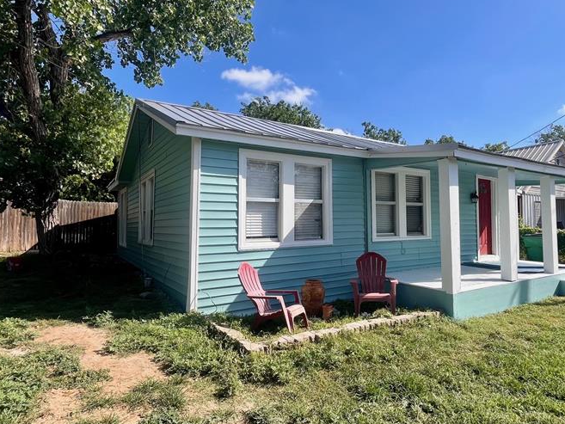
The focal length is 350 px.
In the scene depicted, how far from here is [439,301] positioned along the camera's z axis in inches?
215

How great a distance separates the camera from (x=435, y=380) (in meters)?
3.24

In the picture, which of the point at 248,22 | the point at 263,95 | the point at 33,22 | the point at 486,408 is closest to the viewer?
the point at 486,408

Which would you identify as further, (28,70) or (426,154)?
(28,70)

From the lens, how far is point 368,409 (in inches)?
110

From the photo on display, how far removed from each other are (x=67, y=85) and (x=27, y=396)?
35.7ft

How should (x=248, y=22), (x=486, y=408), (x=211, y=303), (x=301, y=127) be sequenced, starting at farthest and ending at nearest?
(x=248, y=22), (x=301, y=127), (x=211, y=303), (x=486, y=408)

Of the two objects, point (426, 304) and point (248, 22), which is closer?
point (426, 304)

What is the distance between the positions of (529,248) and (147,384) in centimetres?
1055

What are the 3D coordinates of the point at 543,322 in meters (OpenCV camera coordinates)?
(4.06, 1.71, 5.10)

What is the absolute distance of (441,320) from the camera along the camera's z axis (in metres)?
5.12

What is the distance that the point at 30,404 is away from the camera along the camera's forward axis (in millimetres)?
3025

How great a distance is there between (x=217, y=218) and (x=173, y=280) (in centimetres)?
176

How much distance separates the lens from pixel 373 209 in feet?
22.7

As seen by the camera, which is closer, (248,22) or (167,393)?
(167,393)

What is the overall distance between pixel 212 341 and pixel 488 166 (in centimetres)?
559

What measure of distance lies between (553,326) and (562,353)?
1.30m

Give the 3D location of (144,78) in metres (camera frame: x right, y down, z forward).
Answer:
(-5.63, -5.49, 15.15)

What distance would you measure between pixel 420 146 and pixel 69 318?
607cm

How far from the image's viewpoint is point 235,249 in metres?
5.61

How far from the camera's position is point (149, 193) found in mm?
8680

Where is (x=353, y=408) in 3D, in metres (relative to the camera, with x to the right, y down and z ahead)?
(0.60, 1.63, 2.83)

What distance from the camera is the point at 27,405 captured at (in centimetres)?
300
